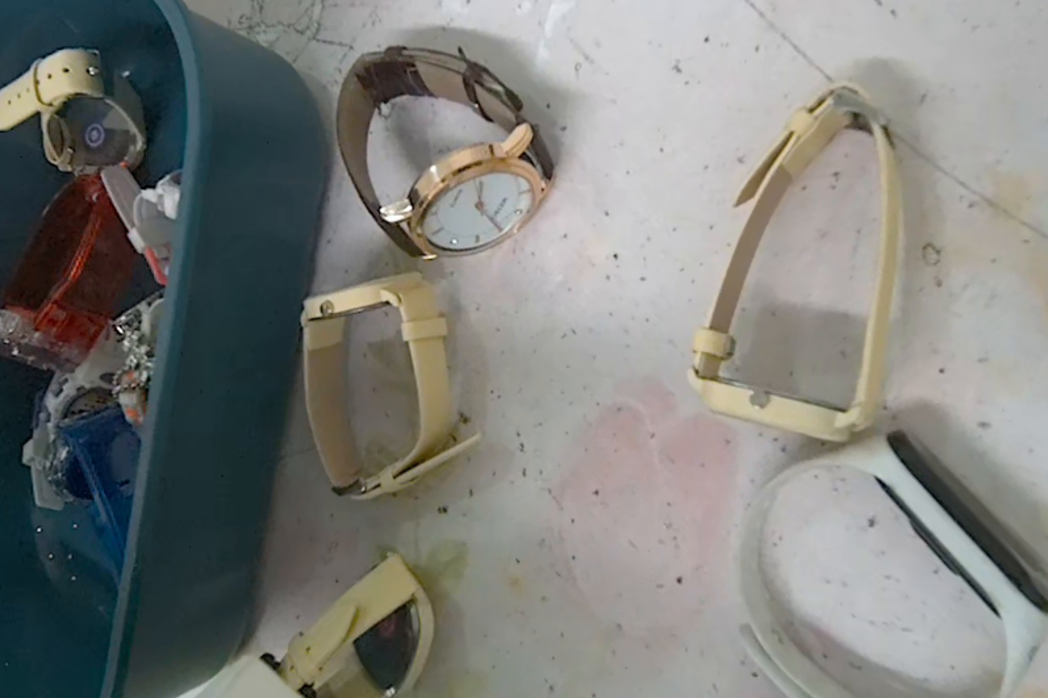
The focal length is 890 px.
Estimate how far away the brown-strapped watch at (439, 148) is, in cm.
26.6
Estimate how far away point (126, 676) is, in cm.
26.7
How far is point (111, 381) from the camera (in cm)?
34.5
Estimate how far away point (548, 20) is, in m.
0.266
